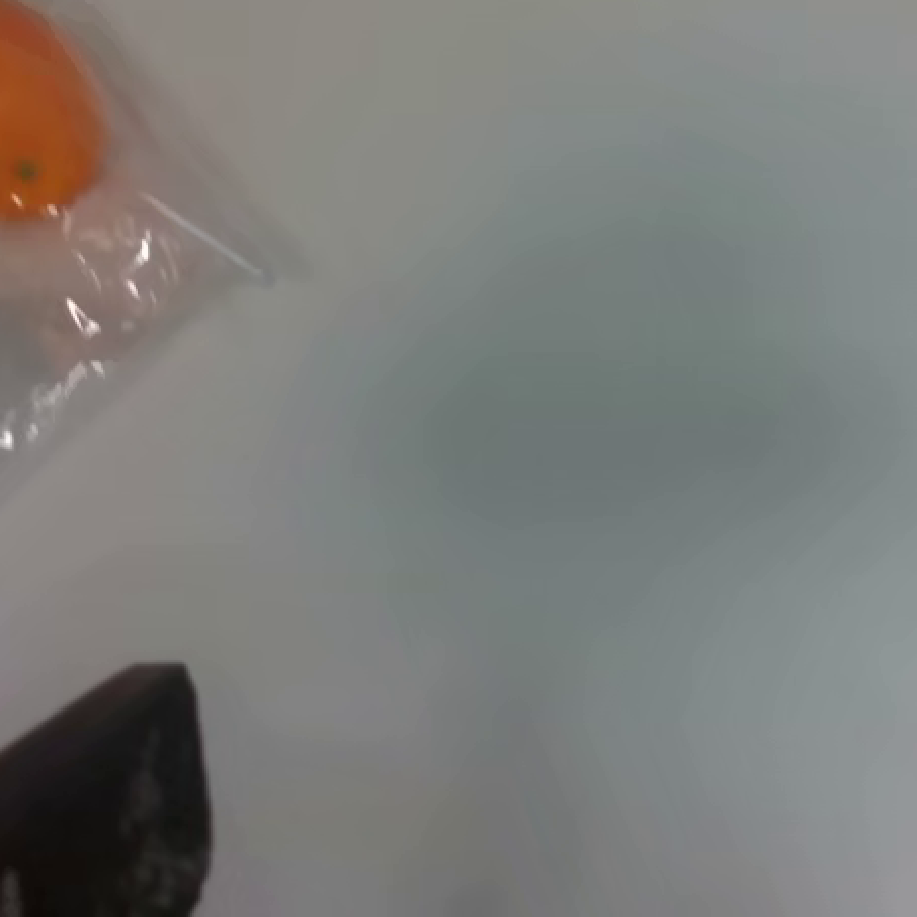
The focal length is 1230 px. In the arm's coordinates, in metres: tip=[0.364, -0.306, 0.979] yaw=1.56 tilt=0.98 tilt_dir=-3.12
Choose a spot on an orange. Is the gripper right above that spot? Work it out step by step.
Orange: pixel (45, 116)
Where the gripper would land: below the image
Gap right in the image ≈ -0.222 m
Gap up in the image ≈ 0.318 m
Image right, in the arm's axes = (cos(yaw), sin(yaw)) = (cos(1.56), sin(1.56)) = (0.011, 1.000)
Image up, in the arm's axes = (-sin(yaw), cos(yaw)) = (-1.000, 0.011)
Move = gap right · image right + gap up · image up = -0.222 · (0.011, 1.000) + 0.318 · (-1.000, 0.011) = (-0.320, -0.219) m
Goal = tip + move = (0.364, -0.306) + (-0.320, -0.219) = (0.044, -0.525) m
Length of the move = √((-0.320)² + (-0.219)²) = 0.388 m
Lined up (within 0.02 m)? 0.388 ≥ 0.02, so no
